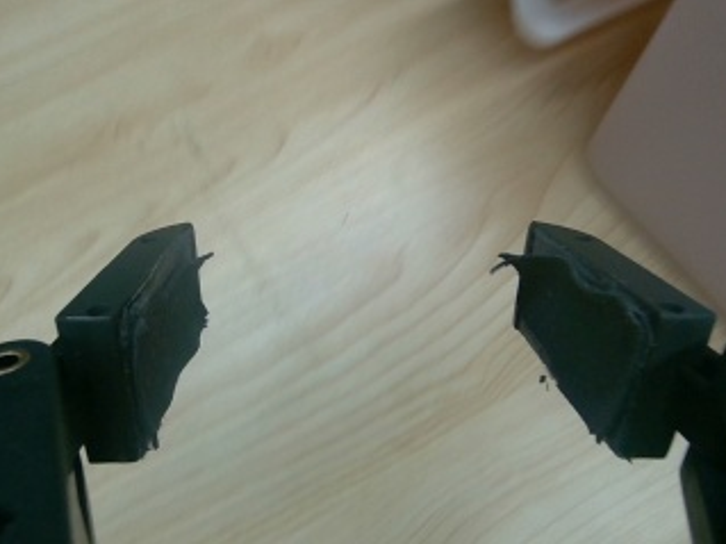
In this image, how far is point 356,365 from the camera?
0.229 metres

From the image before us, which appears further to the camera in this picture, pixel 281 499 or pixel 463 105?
pixel 463 105

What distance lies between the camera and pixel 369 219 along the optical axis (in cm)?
25.8

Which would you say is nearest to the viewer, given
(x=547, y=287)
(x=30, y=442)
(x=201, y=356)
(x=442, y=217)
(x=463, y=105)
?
(x=30, y=442)

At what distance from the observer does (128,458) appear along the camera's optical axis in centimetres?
7.7

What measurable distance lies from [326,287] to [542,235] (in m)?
0.151

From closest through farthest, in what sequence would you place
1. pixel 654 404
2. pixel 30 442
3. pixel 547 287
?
pixel 30 442 < pixel 654 404 < pixel 547 287

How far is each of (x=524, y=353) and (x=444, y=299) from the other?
0.043 metres

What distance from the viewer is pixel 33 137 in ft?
0.918

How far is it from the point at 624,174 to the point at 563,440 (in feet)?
0.417

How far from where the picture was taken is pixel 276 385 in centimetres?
22.6

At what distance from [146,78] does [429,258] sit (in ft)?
0.679

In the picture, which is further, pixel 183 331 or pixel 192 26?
pixel 192 26

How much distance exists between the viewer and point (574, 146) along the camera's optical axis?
0.276 meters

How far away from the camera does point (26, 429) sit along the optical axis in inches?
2.26

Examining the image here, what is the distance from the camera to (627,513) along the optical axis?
0.207 metres

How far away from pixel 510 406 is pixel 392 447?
55mm

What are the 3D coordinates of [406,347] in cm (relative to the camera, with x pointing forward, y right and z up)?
(23.3, 2.0, -3.5)

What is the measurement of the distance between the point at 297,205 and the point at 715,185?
183 millimetres

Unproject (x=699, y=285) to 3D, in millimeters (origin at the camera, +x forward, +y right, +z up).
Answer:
(237, 154, -6)

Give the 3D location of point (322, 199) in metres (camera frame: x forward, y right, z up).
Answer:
(0.263, -0.022, 0.039)

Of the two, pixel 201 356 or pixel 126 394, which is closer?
pixel 126 394

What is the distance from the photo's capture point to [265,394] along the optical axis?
8.82 inches
